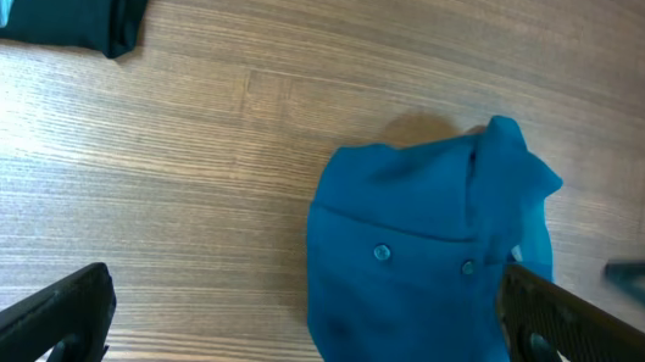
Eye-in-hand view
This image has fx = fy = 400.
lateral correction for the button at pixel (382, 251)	right
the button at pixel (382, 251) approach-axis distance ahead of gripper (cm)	16.2
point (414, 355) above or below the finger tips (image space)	below
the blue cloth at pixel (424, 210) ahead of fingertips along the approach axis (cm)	18.5
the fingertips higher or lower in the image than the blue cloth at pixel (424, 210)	lower
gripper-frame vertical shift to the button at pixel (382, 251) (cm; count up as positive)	-13.3
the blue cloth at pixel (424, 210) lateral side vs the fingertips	right
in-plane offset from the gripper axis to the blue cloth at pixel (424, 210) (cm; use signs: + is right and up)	(9.2, -11.1)
